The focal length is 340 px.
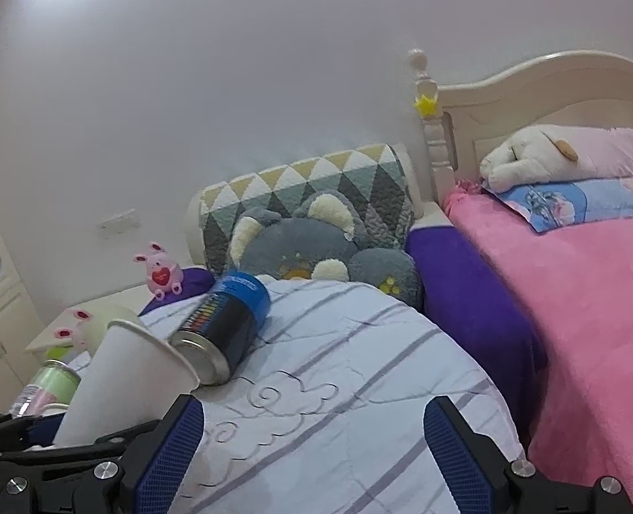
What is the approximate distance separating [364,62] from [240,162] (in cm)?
55.0

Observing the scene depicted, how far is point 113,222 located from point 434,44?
1.421 m

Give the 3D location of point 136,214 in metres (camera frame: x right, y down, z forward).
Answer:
(-0.739, -0.201, 1.287)

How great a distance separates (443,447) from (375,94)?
113.4cm

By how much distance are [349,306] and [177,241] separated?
3.774 ft

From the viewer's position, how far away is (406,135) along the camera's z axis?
1.086 meters

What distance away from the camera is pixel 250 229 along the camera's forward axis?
95.8cm

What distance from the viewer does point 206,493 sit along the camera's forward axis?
0.177m

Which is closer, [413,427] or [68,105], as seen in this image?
[413,427]

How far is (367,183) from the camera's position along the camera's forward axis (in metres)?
0.994

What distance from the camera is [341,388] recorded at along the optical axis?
24.6 centimetres

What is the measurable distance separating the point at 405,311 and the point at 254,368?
6.07 inches

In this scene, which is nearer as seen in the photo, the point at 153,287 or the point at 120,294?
the point at 153,287

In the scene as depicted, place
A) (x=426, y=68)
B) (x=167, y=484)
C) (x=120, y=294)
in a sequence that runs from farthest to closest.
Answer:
(x=120, y=294)
(x=426, y=68)
(x=167, y=484)

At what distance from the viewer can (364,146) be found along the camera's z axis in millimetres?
1108

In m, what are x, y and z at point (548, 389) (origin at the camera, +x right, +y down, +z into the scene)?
(0.374, 0.194, 0.427)

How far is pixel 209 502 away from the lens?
17.0 centimetres

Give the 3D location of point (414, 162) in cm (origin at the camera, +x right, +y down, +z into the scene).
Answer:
(33.3, -33.4, 112.6)

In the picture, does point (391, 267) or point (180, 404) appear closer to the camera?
point (180, 404)

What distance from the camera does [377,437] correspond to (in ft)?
0.638

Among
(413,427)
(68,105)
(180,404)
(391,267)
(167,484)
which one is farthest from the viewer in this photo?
(68,105)

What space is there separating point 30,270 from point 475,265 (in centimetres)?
209.7

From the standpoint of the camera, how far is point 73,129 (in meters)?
1.135
